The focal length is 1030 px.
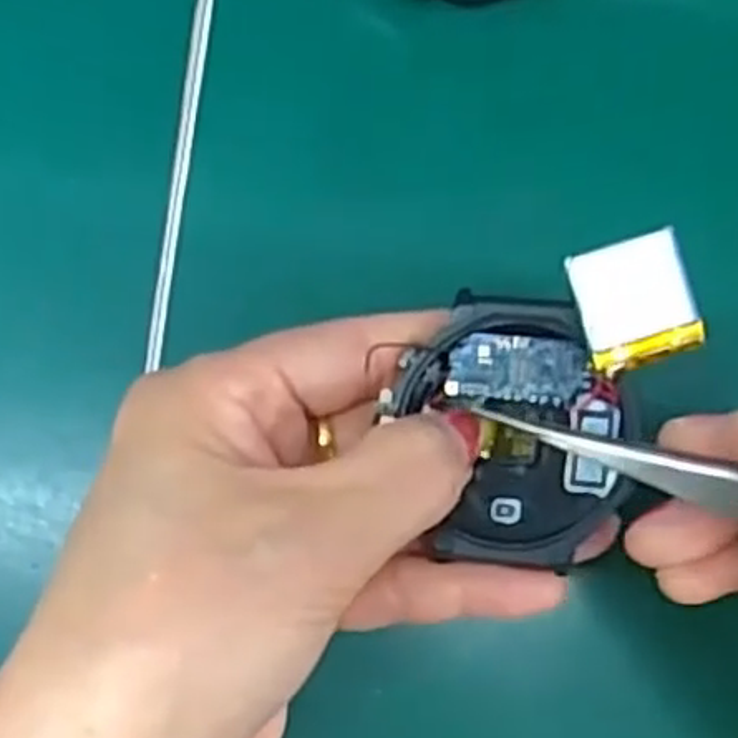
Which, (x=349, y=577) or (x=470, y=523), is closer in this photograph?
(x=349, y=577)

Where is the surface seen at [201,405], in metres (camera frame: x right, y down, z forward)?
(-0.031, 0.007, 0.188)

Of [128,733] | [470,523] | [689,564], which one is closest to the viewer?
[128,733]

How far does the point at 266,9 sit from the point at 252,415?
0.409 ft

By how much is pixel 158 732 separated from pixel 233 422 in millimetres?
57

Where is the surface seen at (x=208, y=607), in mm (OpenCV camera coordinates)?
(-26, 39, 164)

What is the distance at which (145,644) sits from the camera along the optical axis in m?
0.161

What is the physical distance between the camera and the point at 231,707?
0.165m

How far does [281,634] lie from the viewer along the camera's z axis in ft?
0.551

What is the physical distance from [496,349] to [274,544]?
6.4cm

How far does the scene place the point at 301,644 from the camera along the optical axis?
0.170 m

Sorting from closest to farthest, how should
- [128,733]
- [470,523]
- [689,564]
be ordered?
[128,733]
[689,564]
[470,523]

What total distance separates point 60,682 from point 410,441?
0.073 metres

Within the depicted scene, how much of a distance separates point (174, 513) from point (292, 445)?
0.034 meters

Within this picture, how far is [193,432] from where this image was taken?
0.605 feet

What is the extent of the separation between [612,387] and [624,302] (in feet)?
0.053

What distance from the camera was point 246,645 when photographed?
16.5 centimetres

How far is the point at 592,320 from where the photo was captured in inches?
7.78

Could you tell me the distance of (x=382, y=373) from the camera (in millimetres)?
208

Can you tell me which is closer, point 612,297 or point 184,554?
point 184,554

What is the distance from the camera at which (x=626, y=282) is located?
19.7 centimetres

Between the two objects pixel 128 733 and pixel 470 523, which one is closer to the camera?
pixel 128 733

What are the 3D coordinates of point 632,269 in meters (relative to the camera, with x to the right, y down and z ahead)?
(0.048, -0.017, 0.197)
